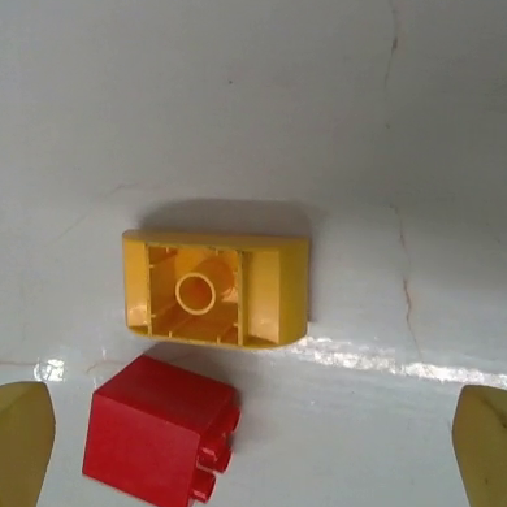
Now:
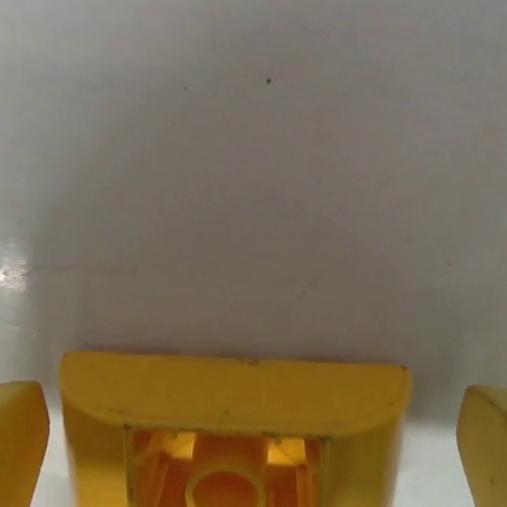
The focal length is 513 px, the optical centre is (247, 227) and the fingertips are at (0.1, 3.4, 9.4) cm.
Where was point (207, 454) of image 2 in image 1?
[188, 266]
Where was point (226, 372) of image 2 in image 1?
[206, 233]
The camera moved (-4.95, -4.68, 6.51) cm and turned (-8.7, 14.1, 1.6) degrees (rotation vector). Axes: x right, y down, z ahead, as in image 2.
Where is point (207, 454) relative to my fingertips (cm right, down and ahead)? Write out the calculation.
Match in image 1: (188, 266)
Lens distortion: small
With the camera's turn undone = (188, 266) rotated by (8.7, -14.1, -1.6) degrees = (53, 191)
Shift in y = 191 - 454 = -263 px
Pixels from centre = 191 - 227 = -36 px
Depth = (focal length × move down - pixels from centre × move ahead) / shift = (513 × (-4.68) - (-36) × 6.51) / (-263) = (-2400.84 - (-234.36)) / (-263) = -2166.48 / (-263) = 8.2 cm
Right of the camera = (x - centre x) × depth / focal length = (207 - 247) × 8.2 / 513 = -0.6 cm
Down from the camera = (y - centre y) × depth / focal length = (454 - 227) × 8.2 / 513 = 3.6 cm
Offset = (right, down, depth) - fingertips = (-0.6, 3.6, 8.2) - (0.1, 3.4, 9.4) = (-0.7, 0.2, -1.2) cm
If I closed now, would that point be between the fingertips? yes
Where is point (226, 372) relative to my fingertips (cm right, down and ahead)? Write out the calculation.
Match in image 1: (206, 233)
Lens distortion: small
With the camera's turn undone = (206, 233) rotated by (8.7, -14.1, -1.6) degrees = (71, 156)
Shift in y = 156 - 372 = -216 px
Pixels from centre = 156 - 227 = -71 px
Depth = (focal length × move down - pixels from centre × move ahead) / shift = (513 × (-4.68) - (-71) × 6.51) / (-216) = (-2400.84 - (-462.21)) / (-216) = -1938.63 / (-216) = 9.0 cm
Right of the camera = (x - centre x) × depth / focal length = (226 - 247) × 9.0 / 513 = -0.4 cm
Down from the camera = (y - centre y) × depth / focal length = (372 - 227) × 9.0 / 513 = 2.5 cm
Offset = (right, down, depth) - fingertips = (-0.4, 2.5, 9.0) - (0.1, 3.4, 9.4) = (-0.5, -0.9, -0.4) cm
If I closed now, would that point be between the fingertips? yes
